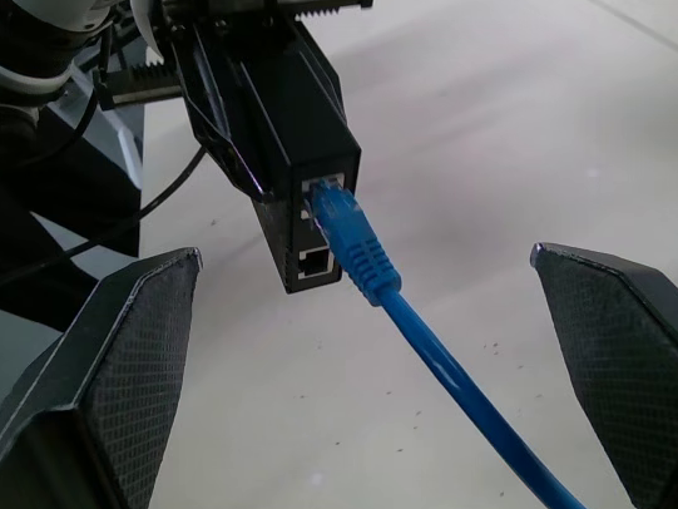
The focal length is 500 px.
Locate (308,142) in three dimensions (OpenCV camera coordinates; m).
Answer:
(-0.007, -0.027, 0.119)

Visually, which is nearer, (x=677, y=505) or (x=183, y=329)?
(x=677, y=505)

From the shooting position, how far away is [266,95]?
0.413 ft

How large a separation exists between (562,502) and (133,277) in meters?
0.07

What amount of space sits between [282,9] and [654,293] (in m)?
0.13

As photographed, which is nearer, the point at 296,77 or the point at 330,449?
the point at 296,77

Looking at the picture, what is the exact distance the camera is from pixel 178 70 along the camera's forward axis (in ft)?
0.48

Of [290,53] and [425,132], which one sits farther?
[425,132]

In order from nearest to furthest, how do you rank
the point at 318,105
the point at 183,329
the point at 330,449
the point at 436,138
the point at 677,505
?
the point at 677,505 < the point at 183,329 < the point at 318,105 < the point at 330,449 < the point at 436,138

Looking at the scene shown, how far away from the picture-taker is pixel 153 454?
2.92 inches

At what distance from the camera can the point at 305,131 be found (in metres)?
0.12

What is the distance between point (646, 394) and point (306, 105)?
0.313 ft

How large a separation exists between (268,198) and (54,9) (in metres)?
0.15

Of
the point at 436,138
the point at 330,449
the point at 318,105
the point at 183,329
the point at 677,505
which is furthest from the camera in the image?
the point at 436,138

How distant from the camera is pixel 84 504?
6.1cm

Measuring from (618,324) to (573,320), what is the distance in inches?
0.57

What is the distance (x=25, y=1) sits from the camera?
19.7cm

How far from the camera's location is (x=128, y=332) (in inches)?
2.63

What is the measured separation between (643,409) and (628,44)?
32.0 cm

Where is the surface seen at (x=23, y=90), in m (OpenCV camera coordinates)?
(-0.154, -0.080, 0.233)

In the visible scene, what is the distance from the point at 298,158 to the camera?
0.12 metres

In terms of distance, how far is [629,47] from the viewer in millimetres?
310

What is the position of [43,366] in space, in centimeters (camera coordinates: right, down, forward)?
(-3.7, 1.4, 6.1)
